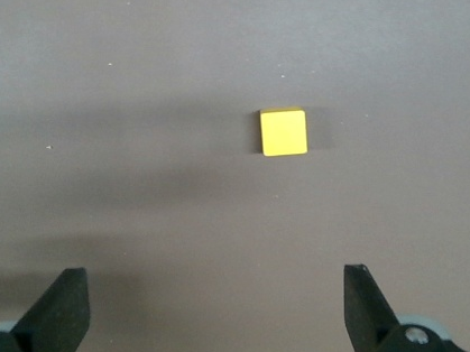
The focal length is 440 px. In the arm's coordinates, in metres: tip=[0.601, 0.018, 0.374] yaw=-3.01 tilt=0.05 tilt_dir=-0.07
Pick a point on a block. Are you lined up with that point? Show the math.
Block: at (282, 132)
Spot straight below the gripper: (247, 131)
Offset right in the image ≈ 0.041 m
Offset up in the image ≈ 0.004 m
Image right, in the arm's axes = (cos(yaw), sin(yaw)) = (cos(-3.01), sin(-3.01)) = (-0.991, -0.131)
Image up, in the arm's axes = (-sin(yaw), cos(yaw)) = (0.131, -0.991)
Move = offset right * image right + offset up * image up = 0.041 * (-0.991, -0.131) + 0.004 * (0.131, -0.991) = (-0.040, -0.009) m
New position = tip + move = (0.601, 0.018) + (-0.040, -0.009) = (0.561, 0.009) m
Length of the move = sqrt((-0.040)^2 + (-0.009)^2) = 0.041 m
Lined up (within 0.02 m)? 0.041 >= 0.02, so no
